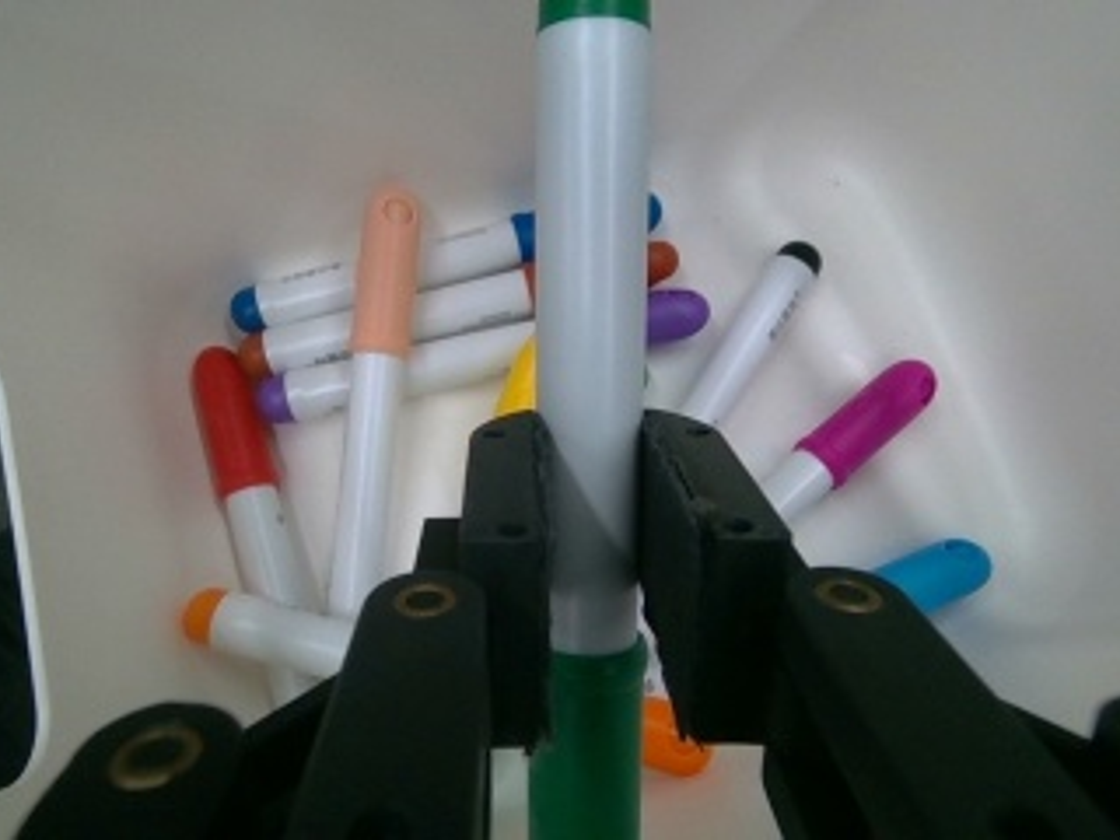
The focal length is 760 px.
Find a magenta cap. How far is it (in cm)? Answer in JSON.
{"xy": [887, 404], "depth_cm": 21.8}
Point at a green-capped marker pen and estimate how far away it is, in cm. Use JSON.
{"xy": [600, 404], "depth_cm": 9.6}
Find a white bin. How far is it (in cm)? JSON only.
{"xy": [57, 159], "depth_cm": 15.7}
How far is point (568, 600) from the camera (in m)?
0.10
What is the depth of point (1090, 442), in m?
0.19
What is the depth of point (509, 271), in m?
0.23
